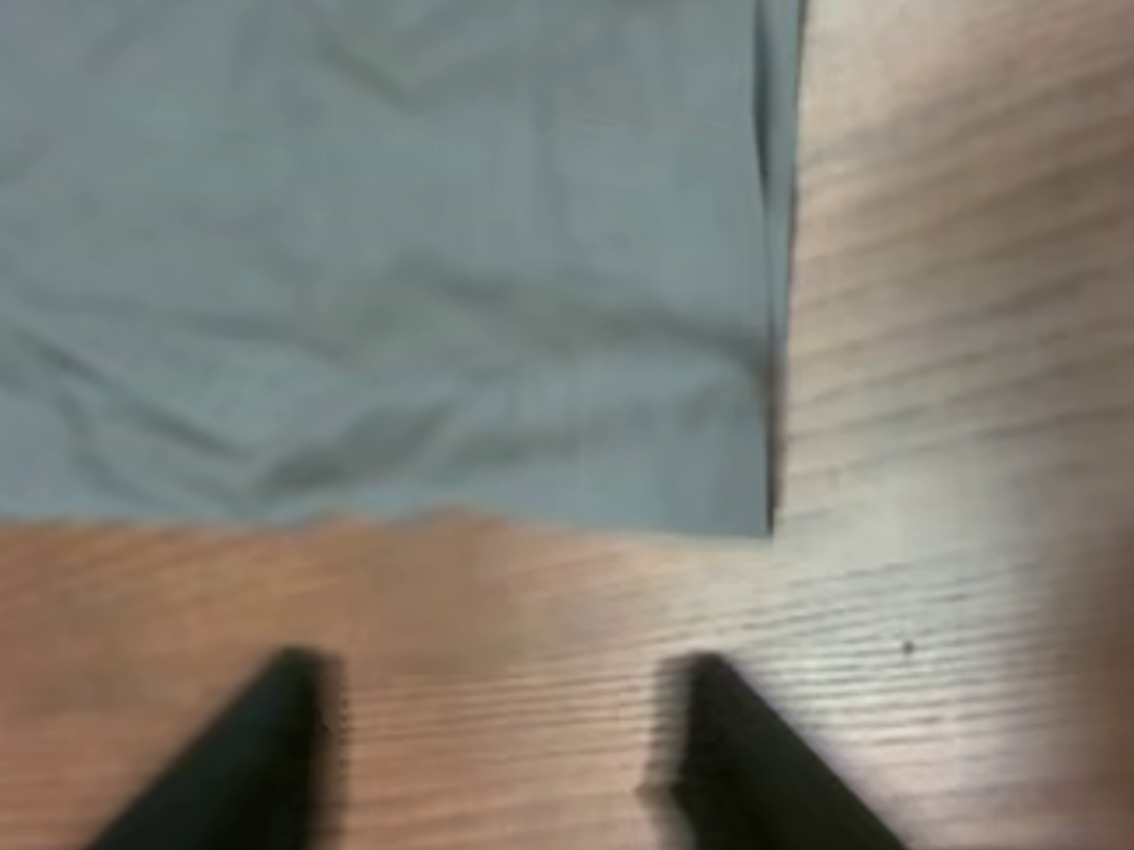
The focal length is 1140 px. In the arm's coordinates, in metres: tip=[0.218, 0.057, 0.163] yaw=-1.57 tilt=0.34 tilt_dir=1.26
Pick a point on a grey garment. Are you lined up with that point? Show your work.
Grey garment: at (176, 173)
Going straight down, the gripper lands at: (754, 213)
Error right in the picture ≈ -0.145 m
Error up in the picture ≈ -0.001 m
Picture right, in the arm's axes = (cos(yaw), sin(yaw)) = (cos(-1.57), sin(-1.57)) = (0.001, -1.000)
Picture up, in the arm's axes = (-sin(yaw), cos(yaw)) = (1.000, 0.001)
Move = error right × picture right + error up × picture up = -0.145 × (0.001, -1.000) + (-0.001) × (1.000, 0.001) = (-0.001, 0.145) m
Goal = tip + move = (0.218, 0.057) + (-0.001, 0.145) = (0.217, 0.202) m
Distance to move = √((-0.001)² + 0.145²) = 0.145 m
Lined up (within 0.02 m)? 0.145 ≥ 0.02, so no
